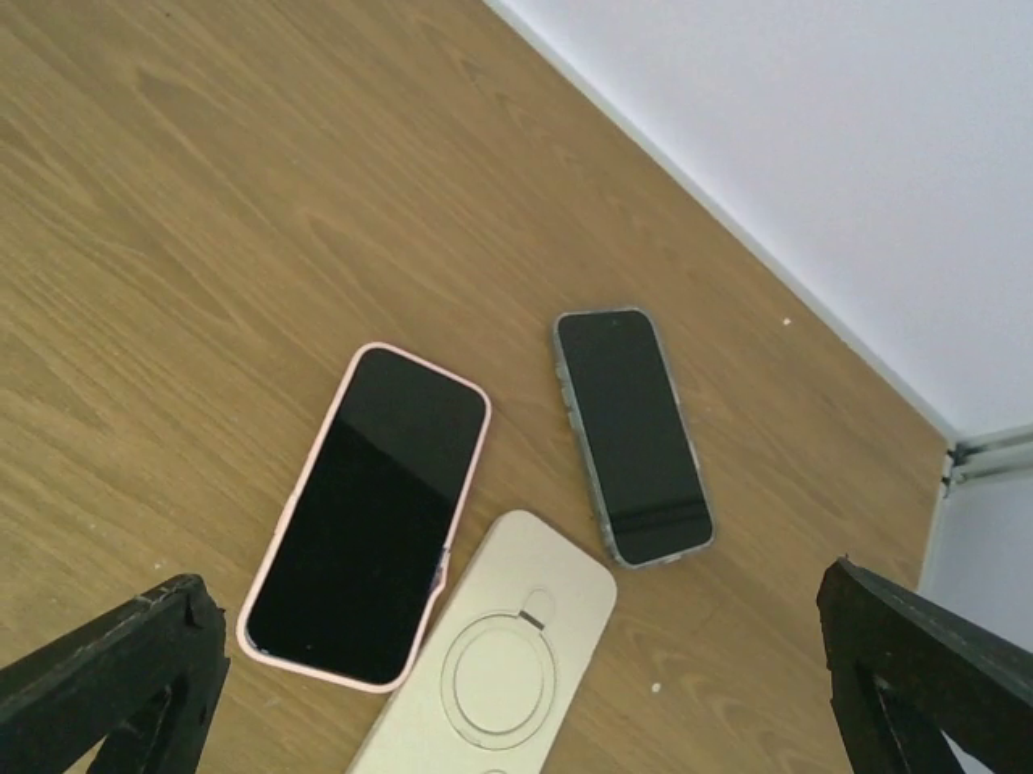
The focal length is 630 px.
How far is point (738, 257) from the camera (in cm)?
46.9
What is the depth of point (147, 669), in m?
0.07
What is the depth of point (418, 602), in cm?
28.1
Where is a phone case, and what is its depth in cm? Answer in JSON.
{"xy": [249, 649], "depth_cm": 24.8}
